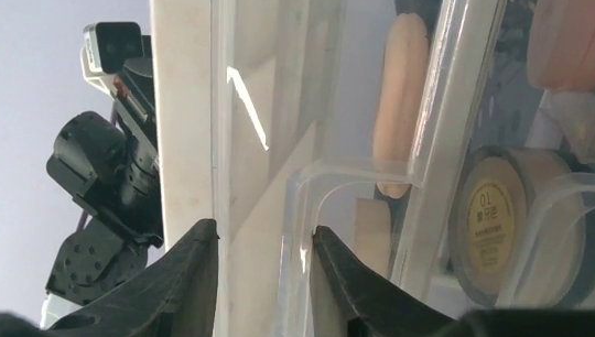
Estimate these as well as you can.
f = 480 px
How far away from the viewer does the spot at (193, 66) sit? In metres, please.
0.168 metres
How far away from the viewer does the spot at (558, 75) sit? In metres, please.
0.188 metres
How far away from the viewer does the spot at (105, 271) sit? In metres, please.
0.389 metres
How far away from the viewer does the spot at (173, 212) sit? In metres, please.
0.189 metres
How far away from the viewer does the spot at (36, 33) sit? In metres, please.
0.741 metres
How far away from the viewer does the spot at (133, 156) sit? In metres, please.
0.385 metres
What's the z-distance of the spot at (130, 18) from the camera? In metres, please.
0.729 metres
